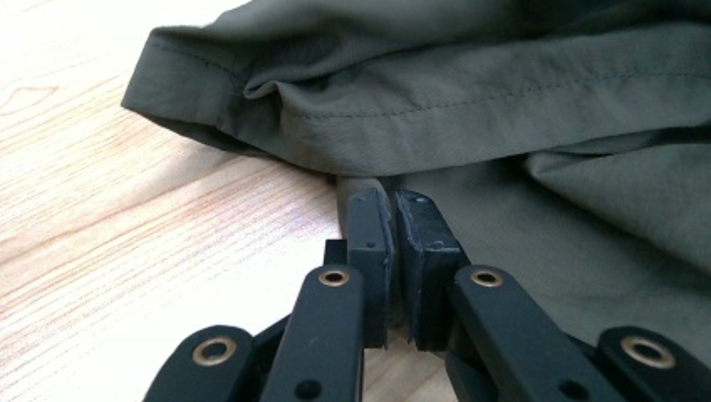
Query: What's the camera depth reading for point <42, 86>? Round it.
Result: Somewhere near 6 inches.
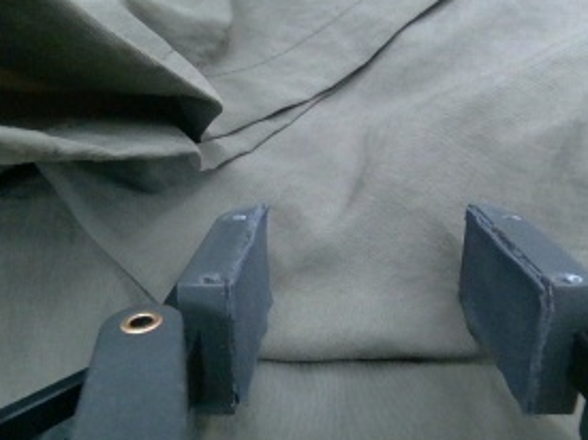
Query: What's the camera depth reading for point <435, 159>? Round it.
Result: Somewhere near 4 inches.
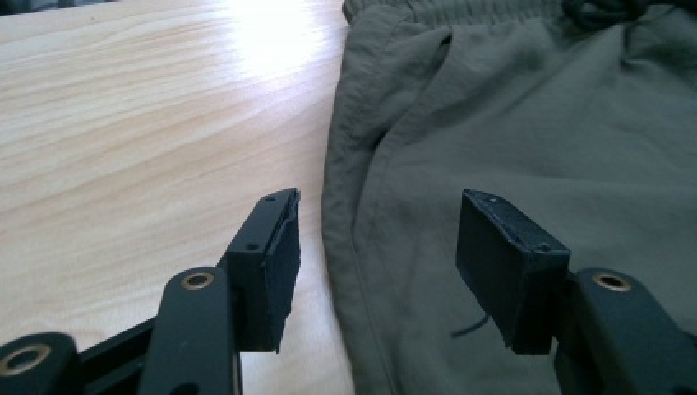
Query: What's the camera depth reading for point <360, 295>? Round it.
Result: Somewhere near 5 inches.
